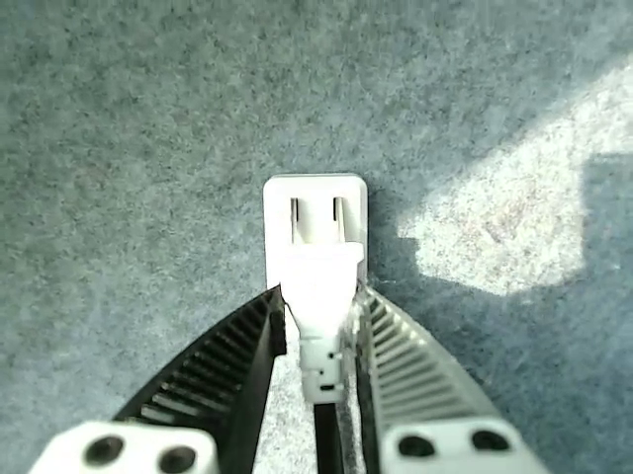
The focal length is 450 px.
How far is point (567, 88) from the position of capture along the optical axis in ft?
0.44

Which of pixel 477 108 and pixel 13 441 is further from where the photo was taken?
pixel 13 441

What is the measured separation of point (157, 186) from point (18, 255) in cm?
5.8

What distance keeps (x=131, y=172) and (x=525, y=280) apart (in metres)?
0.14

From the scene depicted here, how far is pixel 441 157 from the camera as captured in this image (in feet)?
0.46

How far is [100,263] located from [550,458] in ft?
0.57

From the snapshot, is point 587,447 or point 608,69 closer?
point 608,69

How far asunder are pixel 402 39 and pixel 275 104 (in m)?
0.04

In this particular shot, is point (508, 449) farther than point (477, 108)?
No

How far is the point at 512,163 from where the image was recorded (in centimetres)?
13.9

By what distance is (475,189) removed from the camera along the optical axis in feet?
0.46

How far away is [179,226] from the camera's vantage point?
0.496 feet

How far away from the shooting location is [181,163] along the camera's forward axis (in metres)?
0.15

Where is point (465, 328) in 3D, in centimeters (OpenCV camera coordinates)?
(5.0, 3.1, 15.2)

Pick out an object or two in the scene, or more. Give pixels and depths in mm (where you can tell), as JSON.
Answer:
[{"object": "black cord", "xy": [326, 434]}, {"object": "white moulded plug", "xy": [322, 281], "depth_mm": 122}, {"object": "white rounded-square socket", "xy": [314, 192], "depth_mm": 132}]

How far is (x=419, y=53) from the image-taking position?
134 mm

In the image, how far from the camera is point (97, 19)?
0.14 meters

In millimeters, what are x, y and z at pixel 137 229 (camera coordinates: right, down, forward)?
(-61, -2, 153)
